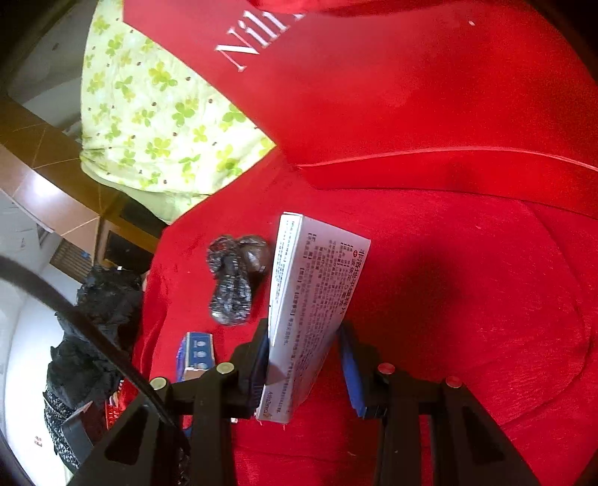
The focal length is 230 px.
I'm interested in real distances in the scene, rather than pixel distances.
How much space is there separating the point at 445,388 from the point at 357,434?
0.322 ft

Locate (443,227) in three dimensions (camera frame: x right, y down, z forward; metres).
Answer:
(0.108, -0.027, 0.152)

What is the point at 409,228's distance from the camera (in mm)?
172

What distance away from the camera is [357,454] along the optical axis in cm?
11.5

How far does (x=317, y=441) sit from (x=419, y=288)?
0.464 feet

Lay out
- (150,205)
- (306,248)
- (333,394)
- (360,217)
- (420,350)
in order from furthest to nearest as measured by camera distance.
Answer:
(150,205) → (360,217) → (333,394) → (420,350) → (306,248)

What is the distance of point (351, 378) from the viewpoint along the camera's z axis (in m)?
0.082

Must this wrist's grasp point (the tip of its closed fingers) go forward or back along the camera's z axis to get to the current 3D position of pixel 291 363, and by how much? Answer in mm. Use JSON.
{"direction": "back", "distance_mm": 32}

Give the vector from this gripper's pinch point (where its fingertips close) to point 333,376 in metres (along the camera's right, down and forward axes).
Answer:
(0.023, 0.052, 0.032)

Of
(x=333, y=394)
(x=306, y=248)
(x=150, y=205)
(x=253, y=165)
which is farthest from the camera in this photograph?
(x=150, y=205)

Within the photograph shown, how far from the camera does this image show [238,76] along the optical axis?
14.0 centimetres

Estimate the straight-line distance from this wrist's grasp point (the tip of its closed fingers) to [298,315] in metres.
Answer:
0.039

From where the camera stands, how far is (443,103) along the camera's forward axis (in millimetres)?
90

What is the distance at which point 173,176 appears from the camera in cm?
73.5

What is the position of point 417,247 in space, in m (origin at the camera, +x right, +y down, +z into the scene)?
(0.088, -0.012, 0.162)

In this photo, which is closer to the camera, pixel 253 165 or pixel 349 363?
pixel 349 363

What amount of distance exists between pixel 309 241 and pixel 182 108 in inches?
36.62

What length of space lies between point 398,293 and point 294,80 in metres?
0.177

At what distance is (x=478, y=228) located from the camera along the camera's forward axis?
12.9 cm

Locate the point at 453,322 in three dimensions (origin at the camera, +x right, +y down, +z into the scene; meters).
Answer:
(0.096, 0.038, 0.120)

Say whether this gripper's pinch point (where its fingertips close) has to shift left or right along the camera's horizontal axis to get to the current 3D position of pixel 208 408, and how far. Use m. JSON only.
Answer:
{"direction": "left", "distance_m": 0.030}

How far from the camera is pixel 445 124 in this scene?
104 mm

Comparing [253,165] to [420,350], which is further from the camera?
[253,165]

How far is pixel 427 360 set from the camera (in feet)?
0.398

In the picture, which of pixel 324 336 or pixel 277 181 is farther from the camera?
pixel 277 181

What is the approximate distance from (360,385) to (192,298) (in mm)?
484

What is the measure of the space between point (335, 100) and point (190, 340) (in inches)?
13.33
